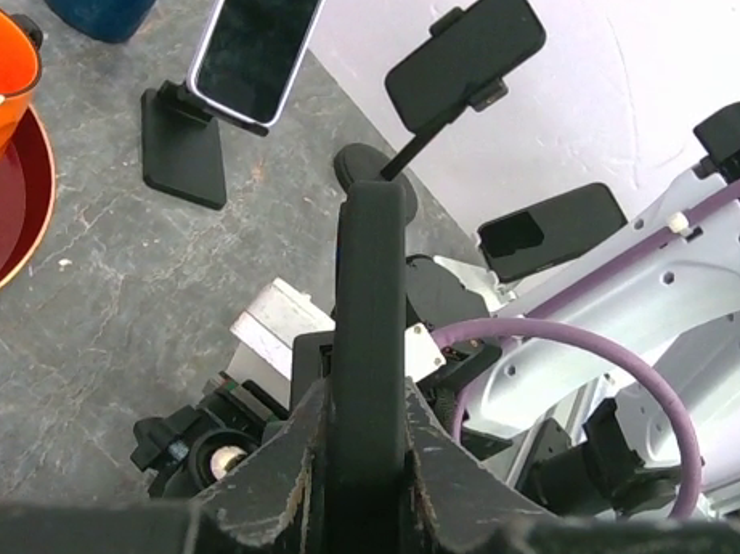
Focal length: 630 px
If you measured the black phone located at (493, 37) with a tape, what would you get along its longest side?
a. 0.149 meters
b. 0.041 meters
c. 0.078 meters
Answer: a
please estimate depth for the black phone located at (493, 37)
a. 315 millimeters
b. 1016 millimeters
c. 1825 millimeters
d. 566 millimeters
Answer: d
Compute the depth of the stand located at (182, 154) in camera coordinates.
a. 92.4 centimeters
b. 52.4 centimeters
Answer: b
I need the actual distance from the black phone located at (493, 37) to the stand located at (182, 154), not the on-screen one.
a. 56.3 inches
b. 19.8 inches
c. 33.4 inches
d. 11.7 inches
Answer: d
